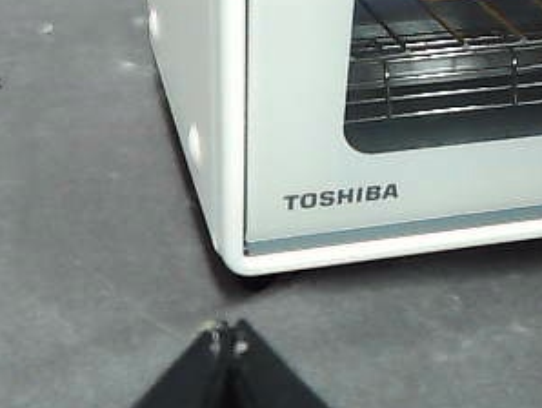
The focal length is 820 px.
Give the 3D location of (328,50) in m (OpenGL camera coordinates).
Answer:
(0.017, 0.047, -0.249)

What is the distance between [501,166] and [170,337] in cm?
13.1

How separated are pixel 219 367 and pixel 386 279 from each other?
0.223 m

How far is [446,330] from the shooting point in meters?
0.304

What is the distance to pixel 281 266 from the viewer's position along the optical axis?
290mm

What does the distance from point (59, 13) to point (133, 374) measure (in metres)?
0.350

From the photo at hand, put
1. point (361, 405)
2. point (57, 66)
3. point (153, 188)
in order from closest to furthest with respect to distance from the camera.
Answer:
point (361, 405) → point (153, 188) → point (57, 66)

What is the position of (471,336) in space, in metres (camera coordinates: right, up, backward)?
(0.072, -0.047, -0.303)

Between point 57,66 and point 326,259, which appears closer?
point 326,259

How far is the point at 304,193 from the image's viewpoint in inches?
10.94

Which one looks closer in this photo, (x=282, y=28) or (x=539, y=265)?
(x=282, y=28)

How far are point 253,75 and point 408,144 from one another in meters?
0.063

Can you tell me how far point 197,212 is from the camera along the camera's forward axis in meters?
0.363

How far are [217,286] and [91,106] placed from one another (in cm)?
16.9

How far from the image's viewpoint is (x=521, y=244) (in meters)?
0.349

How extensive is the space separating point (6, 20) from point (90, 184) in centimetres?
22.2

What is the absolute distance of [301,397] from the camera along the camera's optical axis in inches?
4.03

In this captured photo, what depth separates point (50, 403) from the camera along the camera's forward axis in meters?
0.270

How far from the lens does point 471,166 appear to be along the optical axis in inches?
11.26

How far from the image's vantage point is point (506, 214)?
302mm

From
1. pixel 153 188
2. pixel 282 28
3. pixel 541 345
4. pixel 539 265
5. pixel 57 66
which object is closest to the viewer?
pixel 282 28

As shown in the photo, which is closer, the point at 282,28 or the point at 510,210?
the point at 282,28

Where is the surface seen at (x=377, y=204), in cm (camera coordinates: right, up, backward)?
(3.7, 0.0, -28.7)
